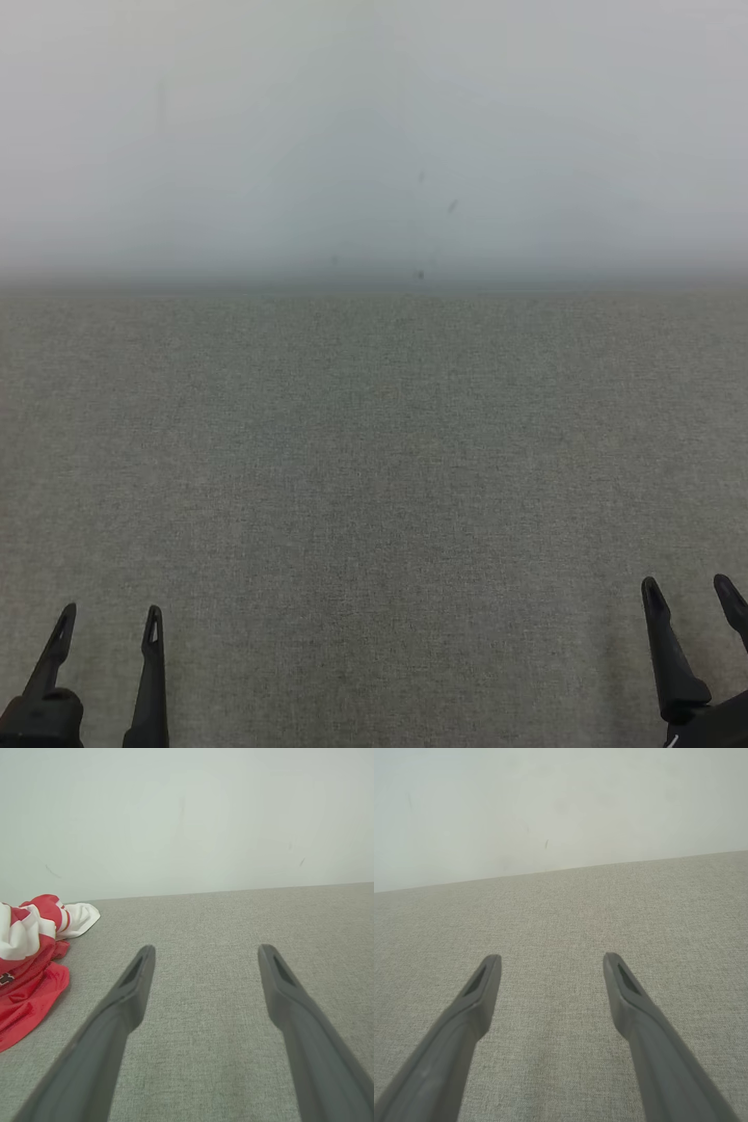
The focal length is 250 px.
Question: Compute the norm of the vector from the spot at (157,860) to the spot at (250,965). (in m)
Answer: approximately 0.417m

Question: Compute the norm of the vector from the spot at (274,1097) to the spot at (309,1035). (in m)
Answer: approximately 0.123m

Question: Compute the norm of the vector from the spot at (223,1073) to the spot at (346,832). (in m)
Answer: approximately 0.598m

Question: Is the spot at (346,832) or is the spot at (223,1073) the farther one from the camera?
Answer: the spot at (346,832)

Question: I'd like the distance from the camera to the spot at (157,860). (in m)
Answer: approximately 0.592m

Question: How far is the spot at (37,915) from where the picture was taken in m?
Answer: approximately 0.279m

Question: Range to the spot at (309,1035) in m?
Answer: approximately 0.065m

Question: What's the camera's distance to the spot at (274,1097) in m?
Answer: approximately 0.156m

